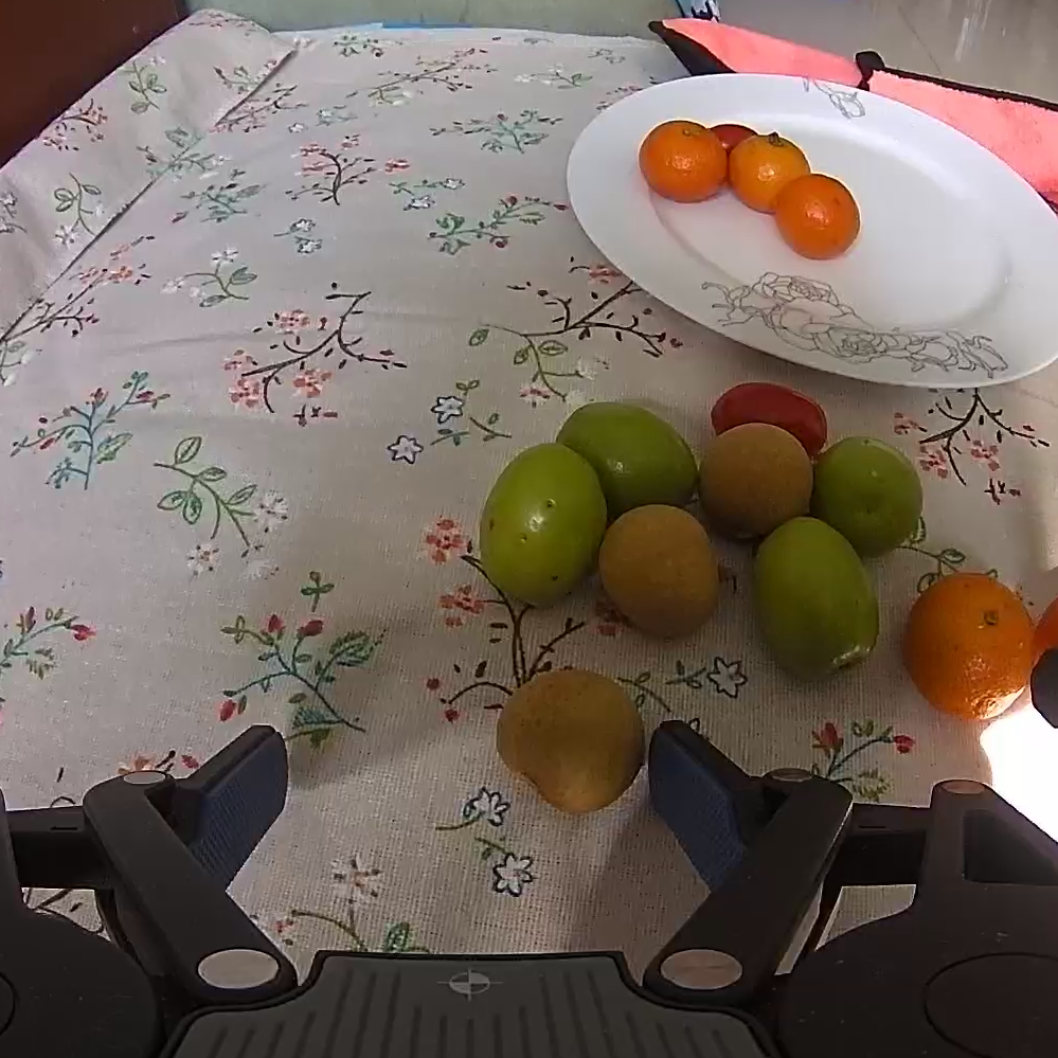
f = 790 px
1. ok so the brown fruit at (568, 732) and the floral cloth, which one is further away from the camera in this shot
The floral cloth, I'd say.
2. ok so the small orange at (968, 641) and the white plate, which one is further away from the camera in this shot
The white plate, I'd say.
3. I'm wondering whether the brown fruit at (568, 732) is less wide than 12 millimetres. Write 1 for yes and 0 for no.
0
